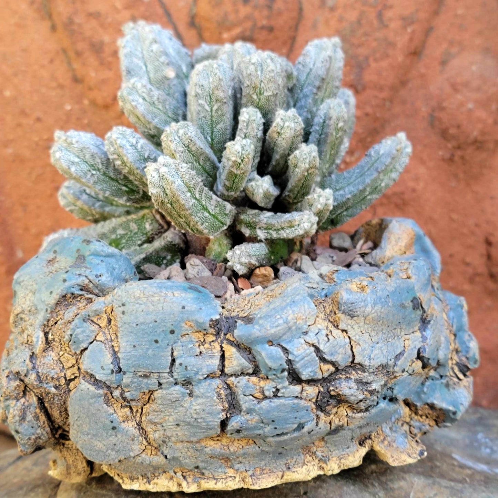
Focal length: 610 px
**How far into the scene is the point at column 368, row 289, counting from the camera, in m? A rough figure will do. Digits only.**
0.23

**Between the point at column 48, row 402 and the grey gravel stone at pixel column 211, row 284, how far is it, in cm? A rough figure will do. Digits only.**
7

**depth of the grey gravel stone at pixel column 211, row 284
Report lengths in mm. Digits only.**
240

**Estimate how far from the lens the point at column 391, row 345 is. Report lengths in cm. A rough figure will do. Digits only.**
23

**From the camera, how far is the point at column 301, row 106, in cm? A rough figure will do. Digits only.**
28

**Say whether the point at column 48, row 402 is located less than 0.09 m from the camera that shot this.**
no

